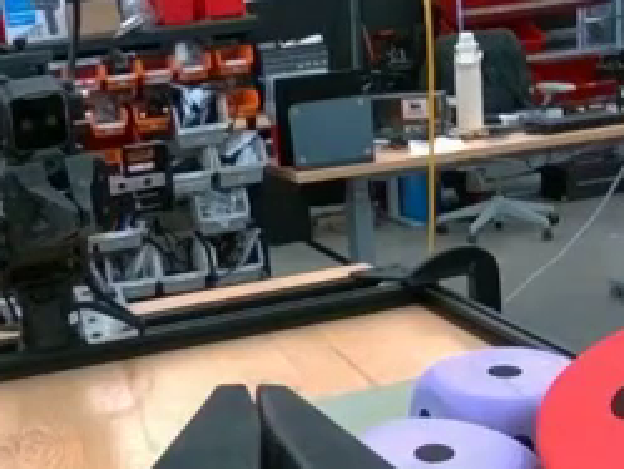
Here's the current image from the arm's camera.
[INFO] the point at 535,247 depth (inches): 160.0
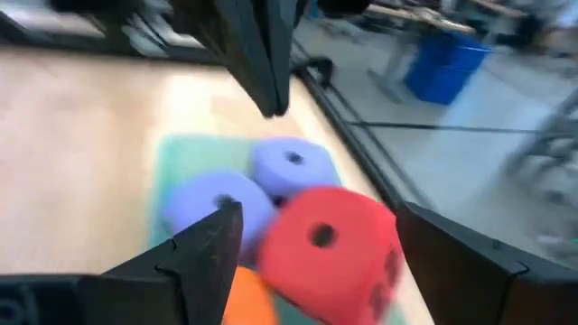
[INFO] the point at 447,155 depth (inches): 90.3
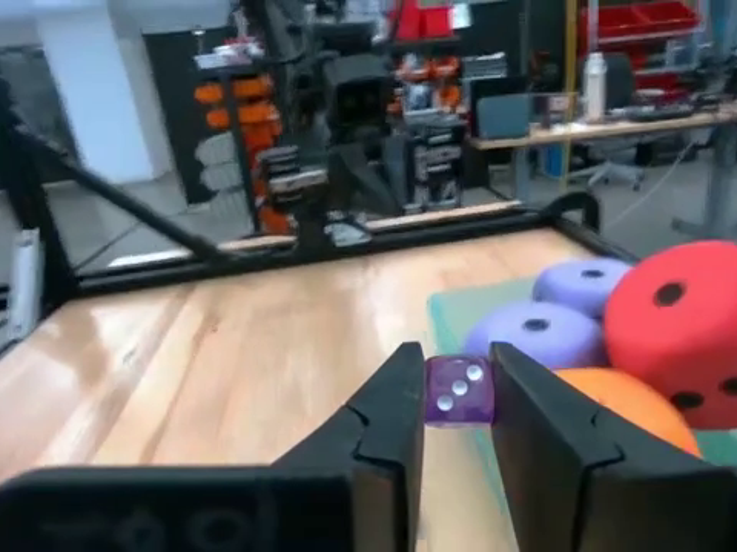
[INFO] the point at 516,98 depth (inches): 84.7
